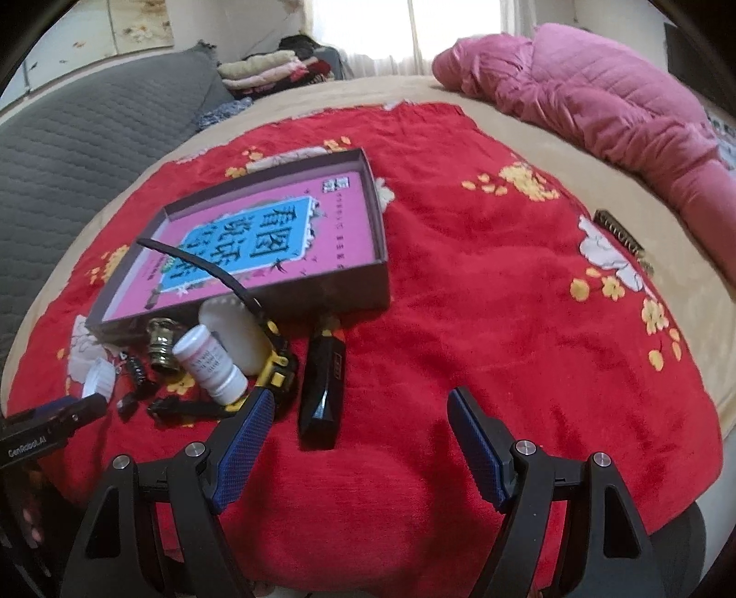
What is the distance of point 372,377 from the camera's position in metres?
0.162

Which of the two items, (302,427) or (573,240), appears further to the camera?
(573,240)

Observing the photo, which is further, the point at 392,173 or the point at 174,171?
the point at 174,171

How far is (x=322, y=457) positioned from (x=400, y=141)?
44.1cm

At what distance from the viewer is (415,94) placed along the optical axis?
0.737m

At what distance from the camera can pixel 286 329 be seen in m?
0.196

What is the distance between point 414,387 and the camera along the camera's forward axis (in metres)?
0.152

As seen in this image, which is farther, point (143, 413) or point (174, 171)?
point (174, 171)

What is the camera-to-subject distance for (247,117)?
0.867 meters

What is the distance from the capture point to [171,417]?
0.495 ft

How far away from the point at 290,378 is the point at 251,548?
0.100 m

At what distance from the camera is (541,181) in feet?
0.908

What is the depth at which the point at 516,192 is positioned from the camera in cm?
25.5

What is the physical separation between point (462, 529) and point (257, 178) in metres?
0.401

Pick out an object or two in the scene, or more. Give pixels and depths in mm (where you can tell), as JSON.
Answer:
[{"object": "brass knob", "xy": [162, 346], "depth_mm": 171}, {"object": "black oblong case", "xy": [323, 389], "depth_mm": 144}, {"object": "white cap", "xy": [99, 378]}, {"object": "dark comb", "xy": [623, 242]}, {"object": "grey padded headboard", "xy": [69, 152]}, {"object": "white pill bottle", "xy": [209, 361], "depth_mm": 143}]

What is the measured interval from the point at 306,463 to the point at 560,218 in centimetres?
30.7

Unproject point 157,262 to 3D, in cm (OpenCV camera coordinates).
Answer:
(-25.1, -6.5, 27.5)

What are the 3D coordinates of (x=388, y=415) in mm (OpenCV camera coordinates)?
(14, 53, 146)
